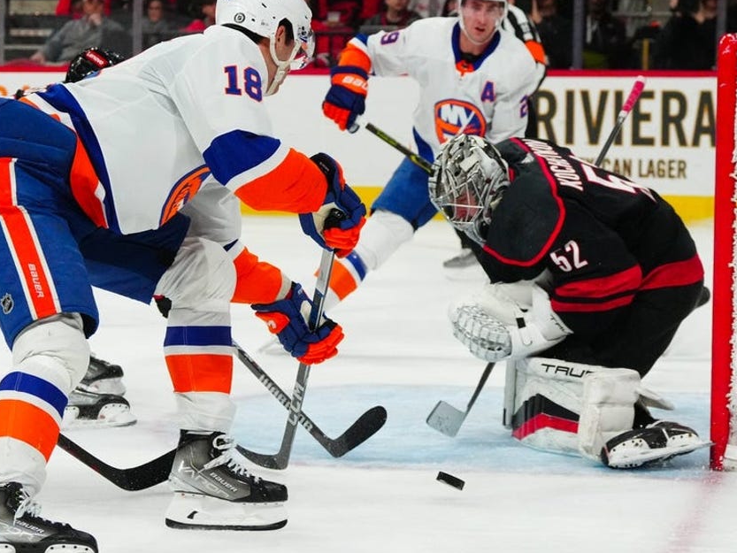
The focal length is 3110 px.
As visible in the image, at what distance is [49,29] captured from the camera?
1604 cm

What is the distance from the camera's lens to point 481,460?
661cm

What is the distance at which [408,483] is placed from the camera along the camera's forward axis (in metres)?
6.20

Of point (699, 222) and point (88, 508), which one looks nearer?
point (88, 508)

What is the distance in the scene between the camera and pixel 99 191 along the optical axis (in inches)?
212

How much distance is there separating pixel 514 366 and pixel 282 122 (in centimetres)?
878

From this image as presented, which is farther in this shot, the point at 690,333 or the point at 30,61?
the point at 30,61

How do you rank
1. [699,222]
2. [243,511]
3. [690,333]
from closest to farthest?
1. [243,511]
2. [690,333]
3. [699,222]

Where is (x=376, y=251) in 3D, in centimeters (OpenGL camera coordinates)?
(2, 8, -966)

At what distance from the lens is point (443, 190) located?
6.77 m

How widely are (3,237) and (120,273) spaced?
0.94 meters

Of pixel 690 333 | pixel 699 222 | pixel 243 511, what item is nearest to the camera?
pixel 243 511

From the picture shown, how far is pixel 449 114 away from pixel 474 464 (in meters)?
4.77

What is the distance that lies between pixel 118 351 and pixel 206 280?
10.8ft

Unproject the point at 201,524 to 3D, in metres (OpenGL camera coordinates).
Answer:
(-0.29, -0.44, -5.47)

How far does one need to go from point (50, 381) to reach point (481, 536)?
0.99 meters

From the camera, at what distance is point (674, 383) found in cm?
842

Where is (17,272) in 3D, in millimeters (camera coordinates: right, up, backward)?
(-559, 7, -4947)

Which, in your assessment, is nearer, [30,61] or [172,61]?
[172,61]

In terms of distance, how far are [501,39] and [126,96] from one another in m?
5.94

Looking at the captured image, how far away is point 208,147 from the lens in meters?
5.24

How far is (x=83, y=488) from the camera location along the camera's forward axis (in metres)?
6.01

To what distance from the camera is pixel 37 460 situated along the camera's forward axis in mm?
4741
